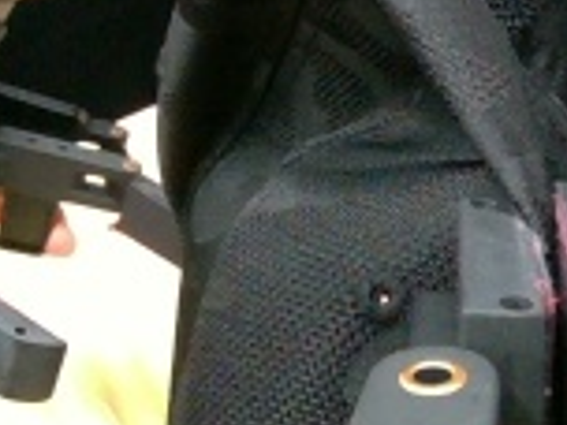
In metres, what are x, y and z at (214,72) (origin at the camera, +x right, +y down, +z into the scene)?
(-0.011, -0.025, 0.152)

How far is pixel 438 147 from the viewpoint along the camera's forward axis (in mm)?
121

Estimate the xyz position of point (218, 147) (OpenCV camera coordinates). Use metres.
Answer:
(-0.011, -0.013, 0.163)

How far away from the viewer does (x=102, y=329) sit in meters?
0.427

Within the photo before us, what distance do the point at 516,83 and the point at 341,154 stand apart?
3.0 centimetres

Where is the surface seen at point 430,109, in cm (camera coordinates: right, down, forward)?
(2.3, -1.6, 12.5)

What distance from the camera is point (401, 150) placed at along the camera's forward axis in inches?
4.86

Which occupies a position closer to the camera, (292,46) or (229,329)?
(229,329)

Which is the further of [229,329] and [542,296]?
[229,329]

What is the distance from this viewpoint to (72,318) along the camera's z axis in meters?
0.442

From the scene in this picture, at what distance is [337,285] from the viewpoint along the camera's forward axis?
0.106m

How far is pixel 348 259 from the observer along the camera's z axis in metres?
0.109

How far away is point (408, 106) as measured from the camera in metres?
0.128

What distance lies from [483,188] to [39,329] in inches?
6.79

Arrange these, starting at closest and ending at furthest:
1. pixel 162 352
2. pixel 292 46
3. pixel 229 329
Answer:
1. pixel 229 329
2. pixel 292 46
3. pixel 162 352

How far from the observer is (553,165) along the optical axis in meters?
0.119

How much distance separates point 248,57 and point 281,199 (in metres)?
0.037

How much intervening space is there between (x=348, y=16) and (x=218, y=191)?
4.2 centimetres

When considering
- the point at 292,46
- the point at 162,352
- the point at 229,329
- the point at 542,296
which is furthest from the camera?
the point at 162,352

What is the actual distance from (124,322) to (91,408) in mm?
53

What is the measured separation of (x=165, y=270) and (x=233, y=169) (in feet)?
0.995

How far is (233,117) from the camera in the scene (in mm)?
160

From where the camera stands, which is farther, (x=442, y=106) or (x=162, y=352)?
(x=162, y=352)
